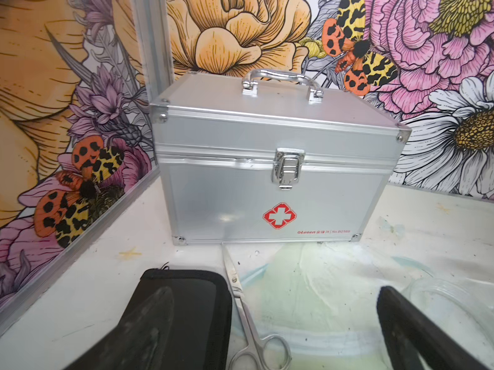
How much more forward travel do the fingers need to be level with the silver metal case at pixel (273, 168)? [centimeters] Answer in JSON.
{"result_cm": 12.8}
